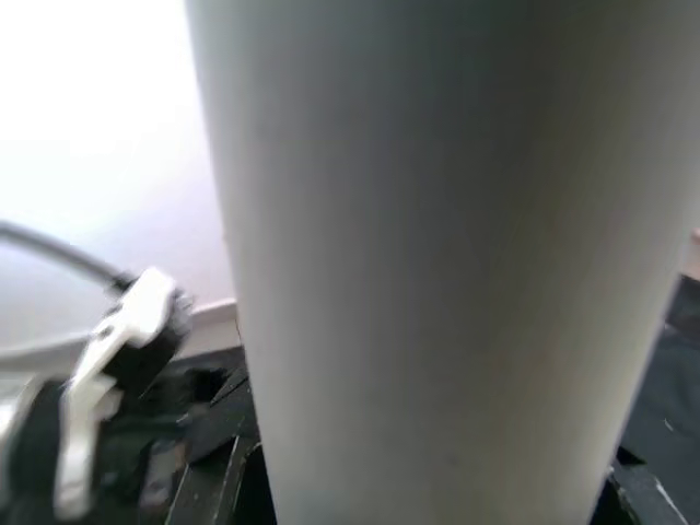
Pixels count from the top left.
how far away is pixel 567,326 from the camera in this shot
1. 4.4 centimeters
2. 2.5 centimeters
1

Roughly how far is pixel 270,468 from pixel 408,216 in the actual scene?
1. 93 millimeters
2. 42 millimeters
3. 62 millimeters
2

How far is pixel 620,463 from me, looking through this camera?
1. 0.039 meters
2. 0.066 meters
2

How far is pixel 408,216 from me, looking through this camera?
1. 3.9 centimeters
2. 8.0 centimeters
1

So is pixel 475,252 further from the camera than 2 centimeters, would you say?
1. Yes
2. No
1

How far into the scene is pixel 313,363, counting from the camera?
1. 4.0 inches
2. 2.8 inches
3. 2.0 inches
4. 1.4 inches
3

